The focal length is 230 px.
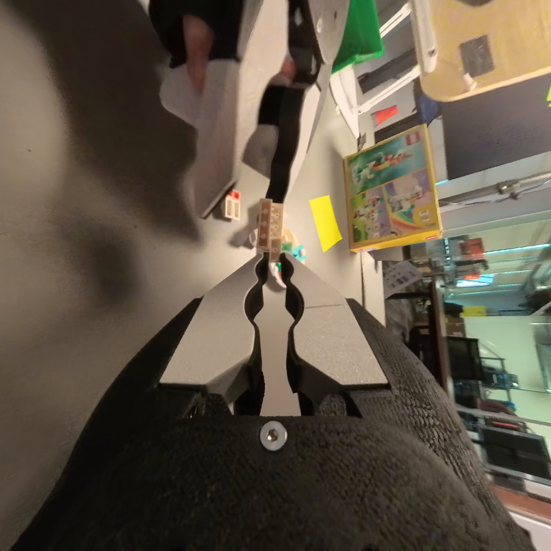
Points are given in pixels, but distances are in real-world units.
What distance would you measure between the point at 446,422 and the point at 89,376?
14.4cm

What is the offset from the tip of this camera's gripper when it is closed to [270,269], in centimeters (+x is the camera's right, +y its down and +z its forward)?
(-0.4, 0.8, 7.3)

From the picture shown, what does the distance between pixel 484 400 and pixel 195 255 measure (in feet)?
22.506

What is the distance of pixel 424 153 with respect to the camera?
0.382 meters

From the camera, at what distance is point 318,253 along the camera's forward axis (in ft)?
1.083

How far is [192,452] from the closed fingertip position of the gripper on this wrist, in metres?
0.118

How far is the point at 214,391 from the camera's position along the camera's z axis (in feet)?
0.211

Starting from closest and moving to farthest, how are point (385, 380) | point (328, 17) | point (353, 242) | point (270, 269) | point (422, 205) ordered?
point (385, 380), point (328, 17), point (270, 269), point (422, 205), point (353, 242)

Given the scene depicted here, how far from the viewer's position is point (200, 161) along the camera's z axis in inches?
4.17

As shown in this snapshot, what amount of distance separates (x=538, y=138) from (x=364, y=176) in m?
2.097

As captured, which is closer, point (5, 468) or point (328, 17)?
point (5, 468)

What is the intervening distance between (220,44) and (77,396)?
0.164 meters

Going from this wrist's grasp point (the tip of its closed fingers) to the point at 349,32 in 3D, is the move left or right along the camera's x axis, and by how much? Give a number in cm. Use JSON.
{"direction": "right", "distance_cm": 12.1}

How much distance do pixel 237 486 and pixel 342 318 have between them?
58 millimetres

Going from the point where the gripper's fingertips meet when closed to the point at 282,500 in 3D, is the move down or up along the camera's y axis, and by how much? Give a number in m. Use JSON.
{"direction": "down", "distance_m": 0.054}

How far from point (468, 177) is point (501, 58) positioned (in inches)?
184.97

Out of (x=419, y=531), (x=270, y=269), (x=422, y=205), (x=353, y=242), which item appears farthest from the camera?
(x=353, y=242)

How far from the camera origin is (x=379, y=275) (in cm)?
59.5

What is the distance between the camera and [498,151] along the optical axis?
1.668m

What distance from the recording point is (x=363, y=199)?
17.06 inches

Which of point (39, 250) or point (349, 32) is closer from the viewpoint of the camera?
point (39, 250)

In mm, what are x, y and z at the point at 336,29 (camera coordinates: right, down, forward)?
(37, -150, 141)

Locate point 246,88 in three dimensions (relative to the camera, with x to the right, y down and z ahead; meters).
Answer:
(-0.012, -0.080, 0.098)

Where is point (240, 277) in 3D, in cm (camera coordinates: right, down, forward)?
(-1.6, 0.1, 10.9)

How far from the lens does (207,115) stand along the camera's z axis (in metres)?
0.099

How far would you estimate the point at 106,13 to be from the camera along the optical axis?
0.458 feet

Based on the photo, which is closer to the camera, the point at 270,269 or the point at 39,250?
the point at 39,250
